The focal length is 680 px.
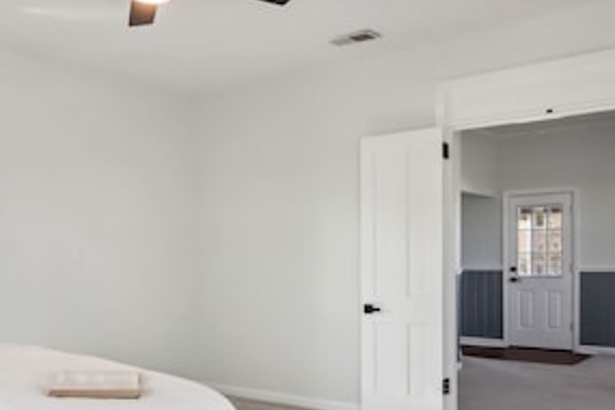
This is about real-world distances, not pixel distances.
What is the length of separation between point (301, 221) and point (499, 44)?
193 cm

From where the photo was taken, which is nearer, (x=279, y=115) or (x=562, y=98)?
(x=562, y=98)

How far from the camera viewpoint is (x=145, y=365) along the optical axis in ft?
18.0

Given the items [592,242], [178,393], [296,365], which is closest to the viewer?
[178,393]

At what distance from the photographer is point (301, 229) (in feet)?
17.7

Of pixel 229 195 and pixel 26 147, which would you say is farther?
pixel 229 195

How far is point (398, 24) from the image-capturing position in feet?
14.5

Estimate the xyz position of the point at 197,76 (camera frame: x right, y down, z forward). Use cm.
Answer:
(-88, -100, 545)

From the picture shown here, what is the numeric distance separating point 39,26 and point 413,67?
2492 mm

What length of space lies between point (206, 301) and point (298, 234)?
1141mm

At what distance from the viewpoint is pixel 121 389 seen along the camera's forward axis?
5.62 feet

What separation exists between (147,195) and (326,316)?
1805 millimetres

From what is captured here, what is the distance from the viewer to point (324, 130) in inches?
209

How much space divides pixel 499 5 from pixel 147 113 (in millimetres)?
2906

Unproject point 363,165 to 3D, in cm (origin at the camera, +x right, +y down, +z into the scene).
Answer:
(39, -27, 496)

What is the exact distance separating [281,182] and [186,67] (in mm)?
1148

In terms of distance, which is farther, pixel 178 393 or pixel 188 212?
pixel 188 212

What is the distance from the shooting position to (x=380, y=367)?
4.74 metres

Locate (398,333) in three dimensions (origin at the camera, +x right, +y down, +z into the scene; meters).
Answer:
(0.62, 0.91, 4.69)

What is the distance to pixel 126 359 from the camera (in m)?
5.30

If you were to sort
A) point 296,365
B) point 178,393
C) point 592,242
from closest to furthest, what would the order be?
point 178,393 → point 296,365 → point 592,242

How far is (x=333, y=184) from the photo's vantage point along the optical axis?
5.24 m

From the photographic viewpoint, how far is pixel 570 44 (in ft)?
13.9
